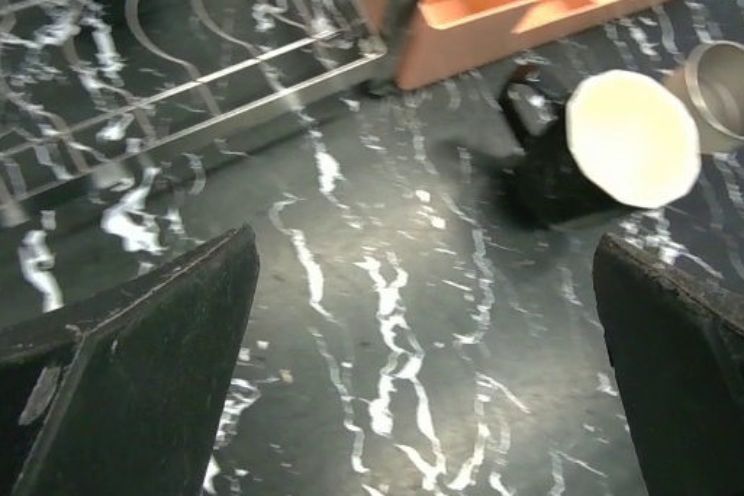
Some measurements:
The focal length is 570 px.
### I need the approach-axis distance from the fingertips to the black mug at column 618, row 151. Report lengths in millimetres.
135 millimetres.

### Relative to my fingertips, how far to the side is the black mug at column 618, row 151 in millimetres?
108 millimetres to the right.

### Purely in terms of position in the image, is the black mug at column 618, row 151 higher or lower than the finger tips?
Higher.

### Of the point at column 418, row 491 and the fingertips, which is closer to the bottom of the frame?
The point at column 418, row 491.

